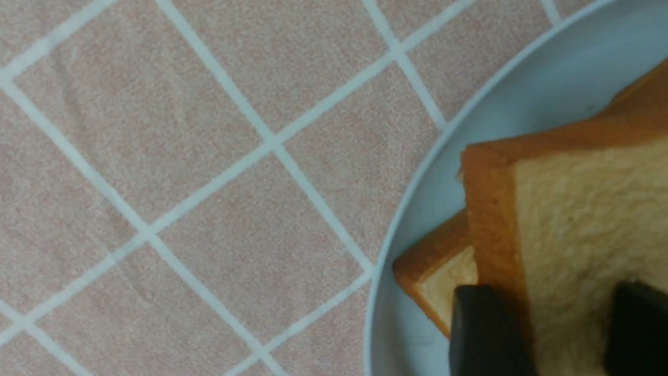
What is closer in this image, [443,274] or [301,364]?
[443,274]

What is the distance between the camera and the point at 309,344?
0.539 ft

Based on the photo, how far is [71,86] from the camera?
5.12 inches

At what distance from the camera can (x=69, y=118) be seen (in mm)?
132

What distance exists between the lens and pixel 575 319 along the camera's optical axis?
95 mm

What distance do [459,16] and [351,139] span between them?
43 mm

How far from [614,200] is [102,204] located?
117mm

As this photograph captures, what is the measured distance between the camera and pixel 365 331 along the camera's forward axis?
157 mm

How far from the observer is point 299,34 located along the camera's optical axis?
0.138 m

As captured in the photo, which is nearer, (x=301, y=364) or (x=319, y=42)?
(x=319, y=42)

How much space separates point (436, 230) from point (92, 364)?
103 millimetres

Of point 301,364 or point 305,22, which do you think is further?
point 301,364

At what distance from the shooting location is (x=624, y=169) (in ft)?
0.310

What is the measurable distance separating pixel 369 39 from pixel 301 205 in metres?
0.048

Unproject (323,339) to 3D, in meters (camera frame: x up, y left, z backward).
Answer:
(-0.046, 0.003, -0.165)

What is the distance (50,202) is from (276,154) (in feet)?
0.189

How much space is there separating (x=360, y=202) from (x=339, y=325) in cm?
4.0

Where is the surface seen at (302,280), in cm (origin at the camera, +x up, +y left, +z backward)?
(-2.7, 0.9, -15.8)

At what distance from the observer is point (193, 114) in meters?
0.138

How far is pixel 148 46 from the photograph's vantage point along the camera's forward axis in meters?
0.131

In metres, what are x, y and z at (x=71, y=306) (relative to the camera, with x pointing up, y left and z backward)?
(-0.032, 0.070, -0.145)
